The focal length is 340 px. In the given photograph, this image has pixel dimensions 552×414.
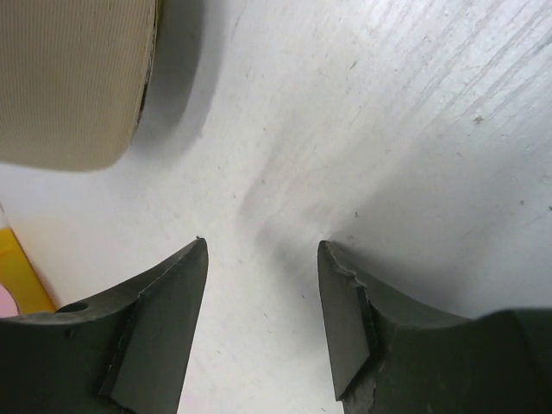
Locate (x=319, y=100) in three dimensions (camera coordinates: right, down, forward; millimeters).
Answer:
(17, -44, 132)

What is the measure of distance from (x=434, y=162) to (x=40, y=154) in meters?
0.188

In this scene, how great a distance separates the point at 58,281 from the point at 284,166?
1.538 feet

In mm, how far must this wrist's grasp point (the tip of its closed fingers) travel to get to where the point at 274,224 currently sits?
21

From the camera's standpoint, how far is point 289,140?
0.483 ft

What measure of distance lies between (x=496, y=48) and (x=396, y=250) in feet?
0.236

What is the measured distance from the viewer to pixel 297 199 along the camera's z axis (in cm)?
15.4

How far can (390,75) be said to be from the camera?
0.113 m

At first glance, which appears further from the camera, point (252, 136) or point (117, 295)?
point (252, 136)

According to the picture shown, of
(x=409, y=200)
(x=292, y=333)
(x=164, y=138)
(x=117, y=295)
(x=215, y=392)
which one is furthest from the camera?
(x=215, y=392)

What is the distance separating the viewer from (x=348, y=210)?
0.453 ft

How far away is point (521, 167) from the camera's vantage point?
3.80 inches

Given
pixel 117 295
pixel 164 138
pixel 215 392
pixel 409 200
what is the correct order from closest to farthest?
pixel 117 295, pixel 409 200, pixel 164 138, pixel 215 392

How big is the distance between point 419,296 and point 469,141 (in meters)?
0.059

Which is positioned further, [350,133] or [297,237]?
[297,237]

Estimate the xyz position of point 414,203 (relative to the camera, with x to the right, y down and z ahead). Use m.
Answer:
(0.049, -0.003, 0.120)

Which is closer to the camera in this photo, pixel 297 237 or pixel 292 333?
pixel 297 237

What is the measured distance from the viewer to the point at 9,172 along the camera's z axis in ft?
1.588

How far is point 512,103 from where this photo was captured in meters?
0.094

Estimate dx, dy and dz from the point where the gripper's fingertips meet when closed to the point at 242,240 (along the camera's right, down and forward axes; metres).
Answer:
(-0.012, -0.001, 0.037)

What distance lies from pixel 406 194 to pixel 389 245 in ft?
0.071

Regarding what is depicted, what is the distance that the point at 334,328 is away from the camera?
111 mm

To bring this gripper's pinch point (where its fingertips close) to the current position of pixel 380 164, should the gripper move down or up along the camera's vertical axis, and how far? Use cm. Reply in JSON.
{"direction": "up", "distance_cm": 3.4}

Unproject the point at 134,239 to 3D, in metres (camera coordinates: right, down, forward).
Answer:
(-0.116, 0.022, 0.275)

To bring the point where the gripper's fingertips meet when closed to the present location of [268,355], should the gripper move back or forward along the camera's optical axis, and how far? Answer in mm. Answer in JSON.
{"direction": "forward", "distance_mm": 51}

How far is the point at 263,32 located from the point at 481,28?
82mm

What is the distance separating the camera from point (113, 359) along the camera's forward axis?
0.215 ft
